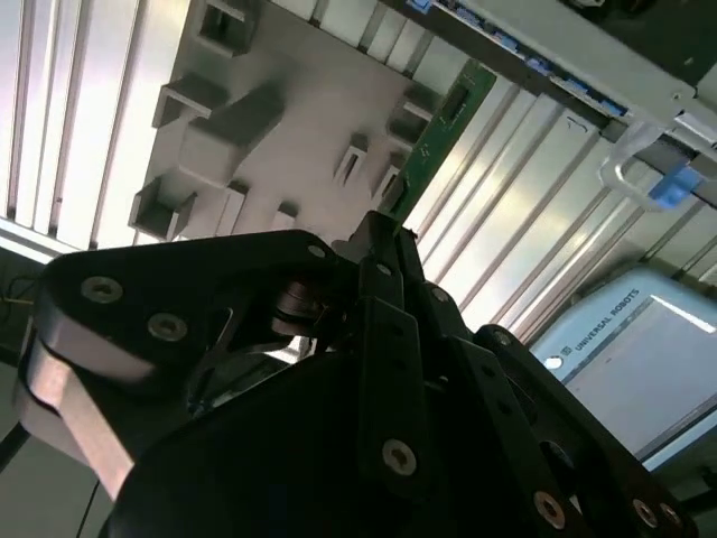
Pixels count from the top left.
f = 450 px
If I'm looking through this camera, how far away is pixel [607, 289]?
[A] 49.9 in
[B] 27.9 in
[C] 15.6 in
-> C
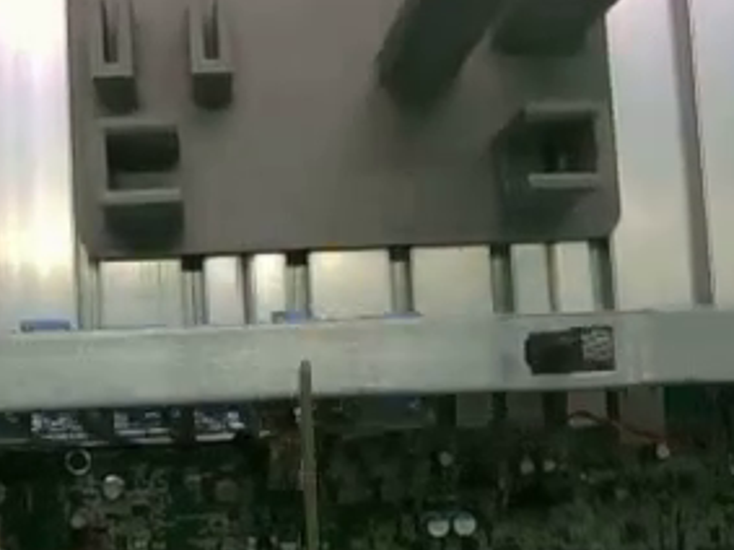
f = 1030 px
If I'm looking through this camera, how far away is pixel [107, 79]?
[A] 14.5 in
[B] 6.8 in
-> A
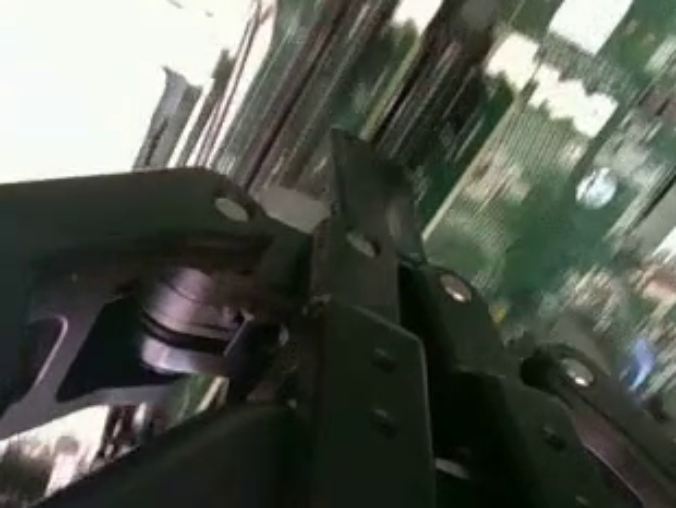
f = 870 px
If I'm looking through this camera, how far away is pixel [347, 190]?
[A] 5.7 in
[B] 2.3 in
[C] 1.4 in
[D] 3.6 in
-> A
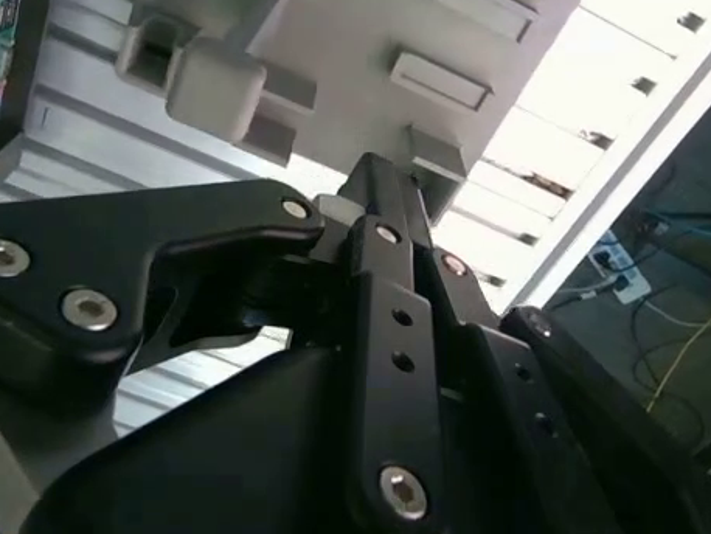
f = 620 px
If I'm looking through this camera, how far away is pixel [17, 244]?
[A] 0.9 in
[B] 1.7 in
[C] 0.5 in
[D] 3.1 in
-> D
